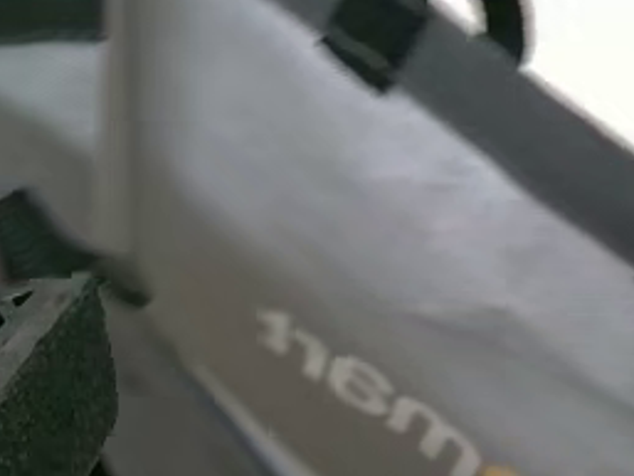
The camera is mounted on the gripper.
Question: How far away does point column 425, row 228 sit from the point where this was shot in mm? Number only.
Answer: 290

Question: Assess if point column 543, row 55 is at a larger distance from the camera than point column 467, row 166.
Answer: yes

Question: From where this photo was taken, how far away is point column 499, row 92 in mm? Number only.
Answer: 256

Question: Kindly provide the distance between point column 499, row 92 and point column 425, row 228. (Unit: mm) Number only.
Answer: 52

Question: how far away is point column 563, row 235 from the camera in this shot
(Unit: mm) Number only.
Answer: 261

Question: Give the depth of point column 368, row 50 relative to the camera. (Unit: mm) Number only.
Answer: 277

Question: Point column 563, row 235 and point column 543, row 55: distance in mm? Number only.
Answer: 420

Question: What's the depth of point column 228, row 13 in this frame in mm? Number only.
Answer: 306

